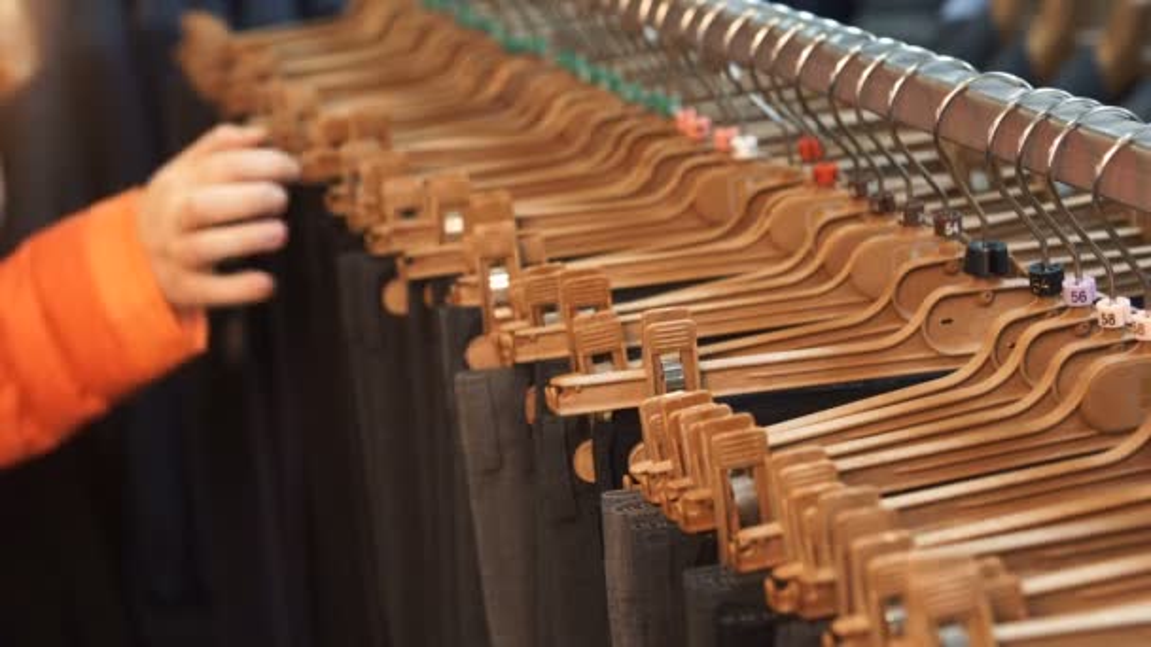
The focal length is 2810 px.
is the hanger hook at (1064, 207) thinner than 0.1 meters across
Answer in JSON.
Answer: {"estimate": true}
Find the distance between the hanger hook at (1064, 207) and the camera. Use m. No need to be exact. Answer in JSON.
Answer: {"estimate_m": 1.3}
